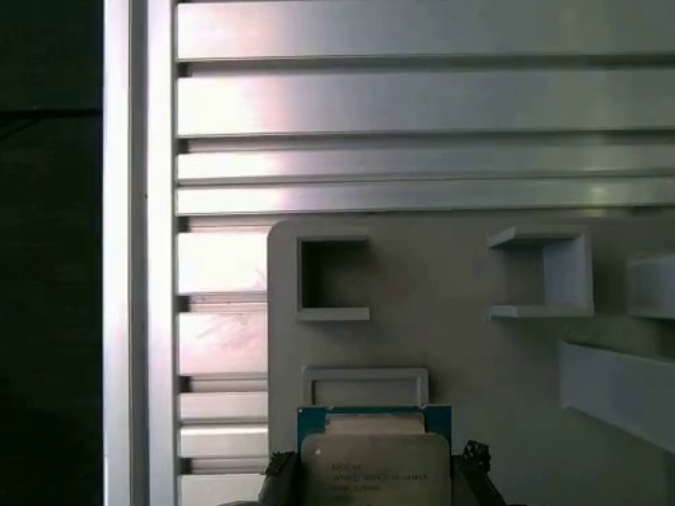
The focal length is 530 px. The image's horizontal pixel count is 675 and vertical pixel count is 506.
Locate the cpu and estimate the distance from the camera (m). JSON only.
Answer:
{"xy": [371, 501], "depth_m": 0.149}

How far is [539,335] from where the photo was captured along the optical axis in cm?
25.6

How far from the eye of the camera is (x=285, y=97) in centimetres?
27.3

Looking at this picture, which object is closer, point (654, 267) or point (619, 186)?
point (654, 267)

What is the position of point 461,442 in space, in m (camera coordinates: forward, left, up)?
(0.251, -0.059, -0.091)

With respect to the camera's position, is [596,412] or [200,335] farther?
[200,335]

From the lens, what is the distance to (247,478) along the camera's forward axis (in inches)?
10.10

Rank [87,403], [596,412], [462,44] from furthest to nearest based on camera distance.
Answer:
1. [87,403]
2. [462,44]
3. [596,412]

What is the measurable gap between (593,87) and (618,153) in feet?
0.118

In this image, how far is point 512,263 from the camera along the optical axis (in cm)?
25.9

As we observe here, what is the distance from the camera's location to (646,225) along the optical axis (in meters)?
0.262

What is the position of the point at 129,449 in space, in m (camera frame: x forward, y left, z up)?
(0.258, 0.103, -0.097)

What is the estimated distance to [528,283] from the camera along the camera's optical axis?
0.846 feet

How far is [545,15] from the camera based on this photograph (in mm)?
275

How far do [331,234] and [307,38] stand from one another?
0.115m

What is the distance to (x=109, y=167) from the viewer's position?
26.9cm

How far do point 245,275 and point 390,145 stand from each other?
98 millimetres

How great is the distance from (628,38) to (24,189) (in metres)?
1.182
